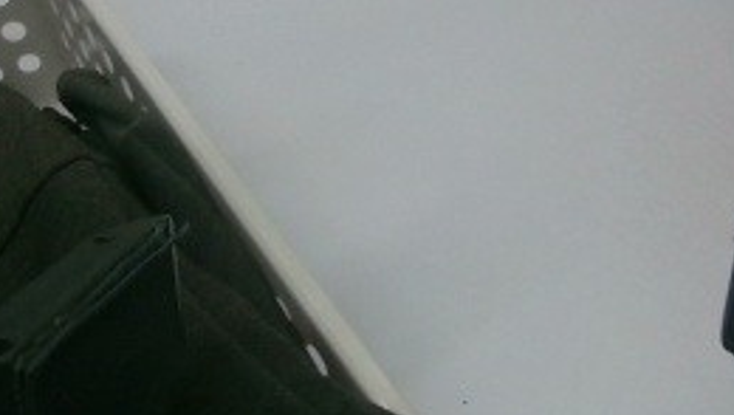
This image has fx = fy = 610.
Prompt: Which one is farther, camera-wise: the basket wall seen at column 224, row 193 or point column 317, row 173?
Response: point column 317, row 173

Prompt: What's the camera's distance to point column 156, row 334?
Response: 3.3 inches

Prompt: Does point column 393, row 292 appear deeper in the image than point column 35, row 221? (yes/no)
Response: yes

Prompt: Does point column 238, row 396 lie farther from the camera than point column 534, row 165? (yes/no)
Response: no

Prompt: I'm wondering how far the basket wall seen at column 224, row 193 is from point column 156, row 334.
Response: 2.8 inches

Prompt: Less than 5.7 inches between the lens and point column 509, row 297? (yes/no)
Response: no

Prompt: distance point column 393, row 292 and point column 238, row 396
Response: 5.2 inches

